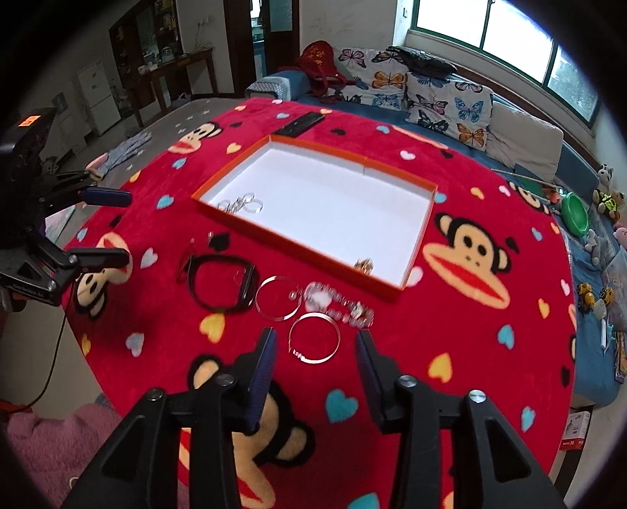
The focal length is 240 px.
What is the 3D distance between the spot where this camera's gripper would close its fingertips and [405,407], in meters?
0.068

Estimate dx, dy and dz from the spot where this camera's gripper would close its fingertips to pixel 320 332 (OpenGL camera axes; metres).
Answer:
(0.004, -0.023, -0.100)

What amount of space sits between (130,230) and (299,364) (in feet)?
1.091

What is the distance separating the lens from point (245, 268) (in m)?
0.265

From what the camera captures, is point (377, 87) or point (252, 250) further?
point (377, 87)

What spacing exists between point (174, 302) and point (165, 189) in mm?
231

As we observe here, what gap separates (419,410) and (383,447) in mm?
161

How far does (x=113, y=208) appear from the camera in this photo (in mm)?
331

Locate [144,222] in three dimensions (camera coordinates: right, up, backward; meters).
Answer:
(-0.270, 0.078, -0.309)

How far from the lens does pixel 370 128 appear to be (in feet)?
1.469

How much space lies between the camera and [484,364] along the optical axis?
0.665ft

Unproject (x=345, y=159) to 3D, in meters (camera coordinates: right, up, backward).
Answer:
(0.048, 0.175, -0.348)

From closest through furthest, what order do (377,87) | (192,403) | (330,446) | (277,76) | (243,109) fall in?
(192,403) → (330,446) → (243,109) → (277,76) → (377,87)

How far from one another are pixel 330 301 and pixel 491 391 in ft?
0.694

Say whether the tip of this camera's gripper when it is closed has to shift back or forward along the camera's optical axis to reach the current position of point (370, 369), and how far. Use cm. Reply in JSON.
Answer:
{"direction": "back", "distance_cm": 4.0}

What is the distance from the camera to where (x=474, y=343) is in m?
0.216

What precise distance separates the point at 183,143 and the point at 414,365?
591mm

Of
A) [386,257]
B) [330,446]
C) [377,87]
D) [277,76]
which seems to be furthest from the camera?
[377,87]

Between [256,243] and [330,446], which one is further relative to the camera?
[256,243]

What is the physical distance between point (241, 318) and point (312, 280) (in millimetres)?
85

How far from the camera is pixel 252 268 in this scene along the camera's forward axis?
0.240 meters

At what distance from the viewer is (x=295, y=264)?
0.880 ft

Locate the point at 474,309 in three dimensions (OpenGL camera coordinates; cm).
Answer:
(19.0, -4.5, -23.8)

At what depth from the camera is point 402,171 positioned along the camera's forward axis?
0.315m

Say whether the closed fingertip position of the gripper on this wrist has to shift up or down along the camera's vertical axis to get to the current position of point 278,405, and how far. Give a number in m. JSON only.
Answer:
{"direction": "down", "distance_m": 0.085}

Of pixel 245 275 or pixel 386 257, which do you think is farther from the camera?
pixel 386 257

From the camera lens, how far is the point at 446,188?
34.9cm
